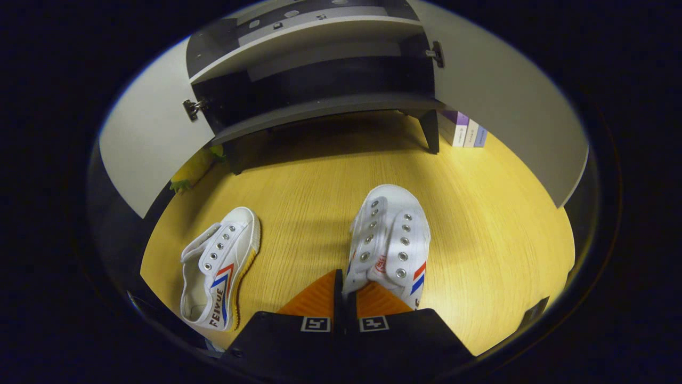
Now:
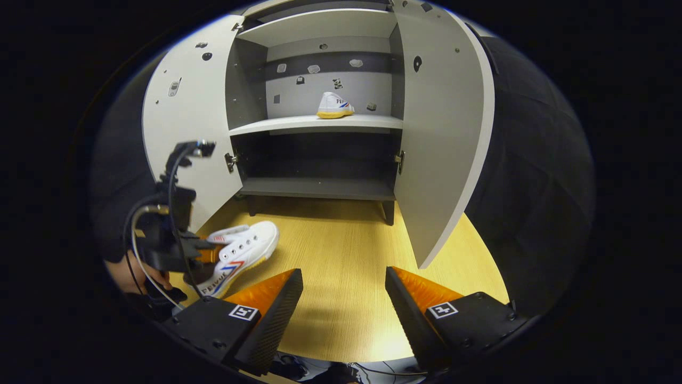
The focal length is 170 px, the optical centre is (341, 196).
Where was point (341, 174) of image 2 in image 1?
[347, 92]
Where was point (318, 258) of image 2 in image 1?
[332, 215]
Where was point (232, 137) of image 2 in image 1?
[195, 85]
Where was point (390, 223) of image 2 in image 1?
[434, 150]
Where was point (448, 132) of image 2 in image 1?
out of view
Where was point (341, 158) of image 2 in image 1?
[344, 84]
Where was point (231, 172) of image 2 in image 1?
[194, 119]
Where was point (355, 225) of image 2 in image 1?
[384, 158]
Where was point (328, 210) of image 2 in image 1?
[339, 145]
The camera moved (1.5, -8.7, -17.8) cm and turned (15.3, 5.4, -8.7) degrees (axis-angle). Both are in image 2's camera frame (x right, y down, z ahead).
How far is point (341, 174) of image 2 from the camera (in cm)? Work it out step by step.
Match in image 1: (347, 92)
Lens distortion: too large to triangulate
Depth by eye ≈ 54.5 cm
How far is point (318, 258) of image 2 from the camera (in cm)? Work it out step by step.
Match in image 1: (332, 215)
Lens distortion: too large to triangulate
Depth by eye ≈ 40.1 cm
